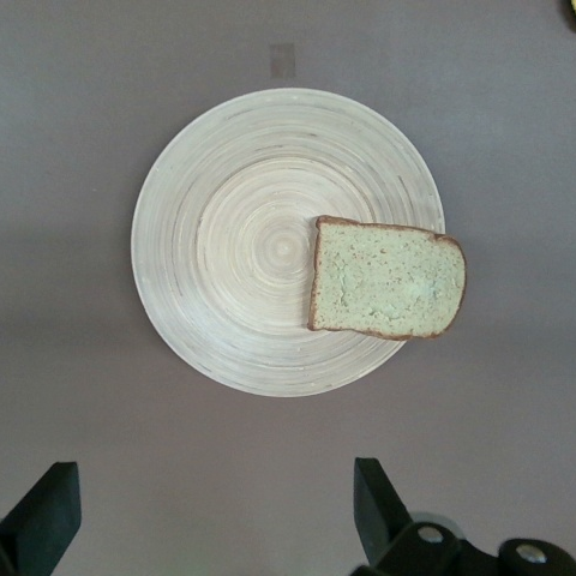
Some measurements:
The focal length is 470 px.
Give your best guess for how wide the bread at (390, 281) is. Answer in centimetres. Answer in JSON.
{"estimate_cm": 14.0}
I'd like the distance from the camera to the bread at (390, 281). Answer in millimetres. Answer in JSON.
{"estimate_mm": 447}
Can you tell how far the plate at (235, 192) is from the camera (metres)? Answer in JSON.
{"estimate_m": 0.459}
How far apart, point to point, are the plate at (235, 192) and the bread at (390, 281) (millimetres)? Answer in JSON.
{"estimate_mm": 173}
